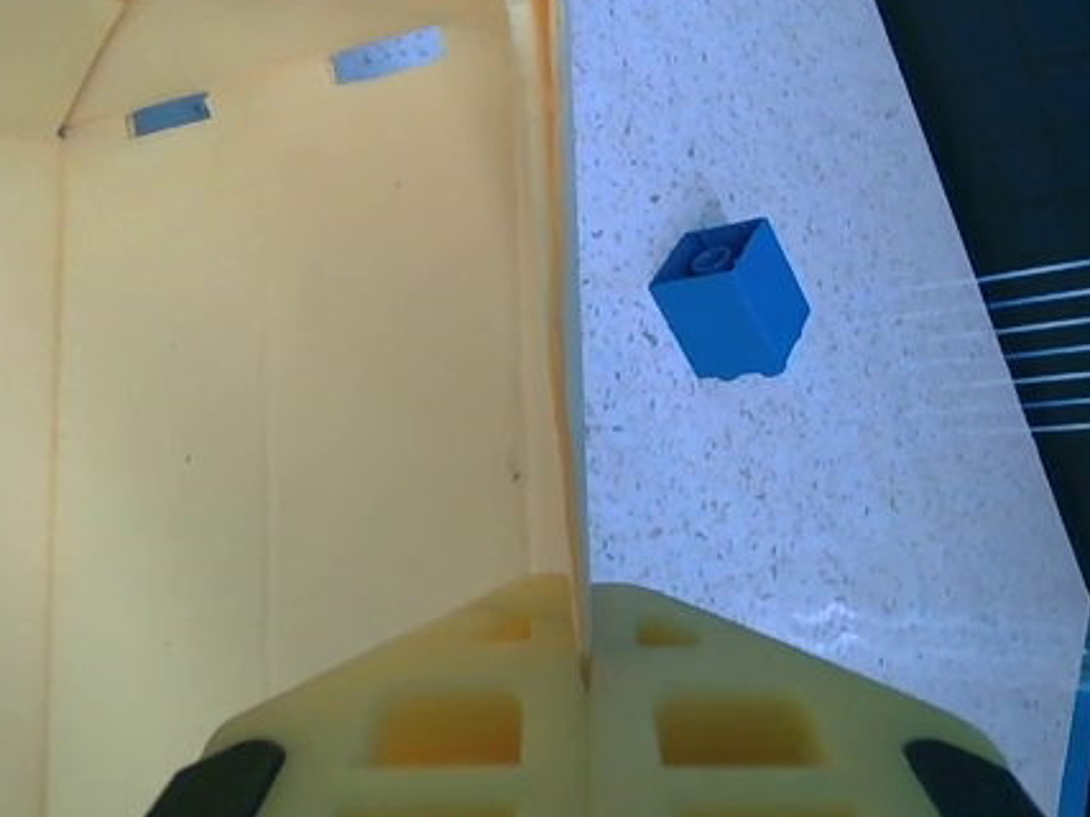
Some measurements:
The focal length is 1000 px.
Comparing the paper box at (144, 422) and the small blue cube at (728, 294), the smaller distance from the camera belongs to the paper box.
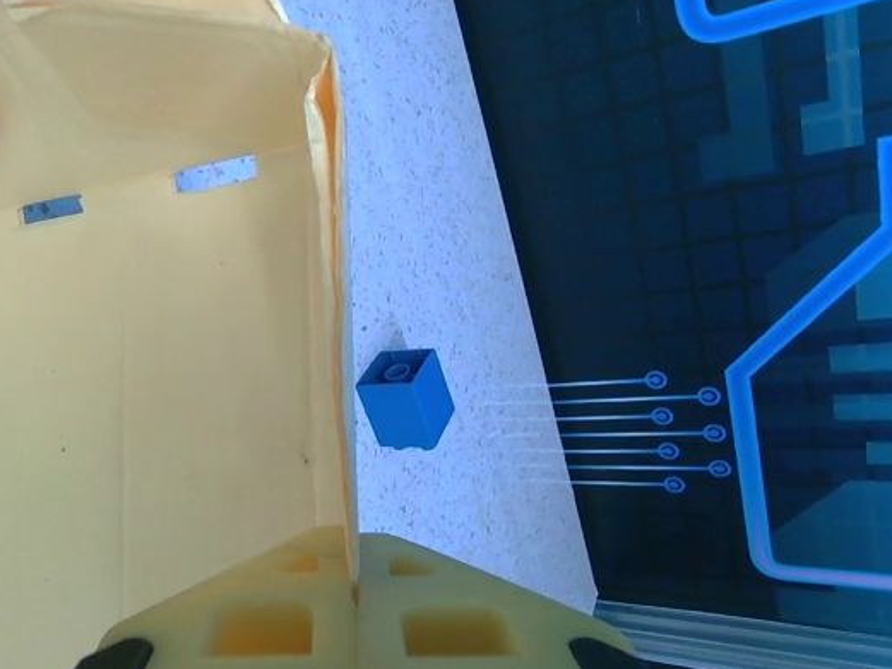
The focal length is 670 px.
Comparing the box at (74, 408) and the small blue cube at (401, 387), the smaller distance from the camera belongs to the box.
